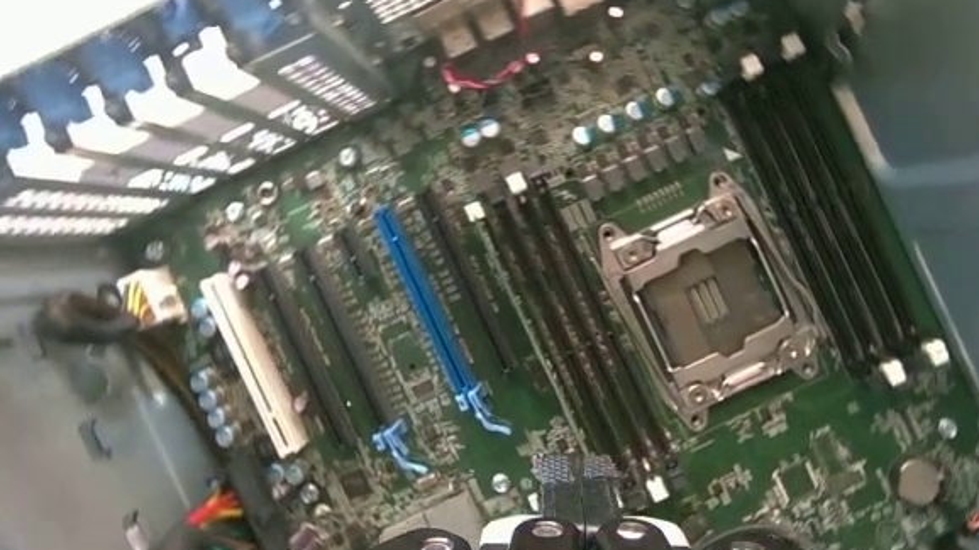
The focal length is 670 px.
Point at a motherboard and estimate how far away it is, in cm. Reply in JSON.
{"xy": [627, 253], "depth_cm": 30.1}
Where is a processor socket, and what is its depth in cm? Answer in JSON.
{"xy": [705, 290], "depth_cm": 30.5}
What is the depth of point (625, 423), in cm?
30.2
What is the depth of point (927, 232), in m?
0.28
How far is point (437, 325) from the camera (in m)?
0.30
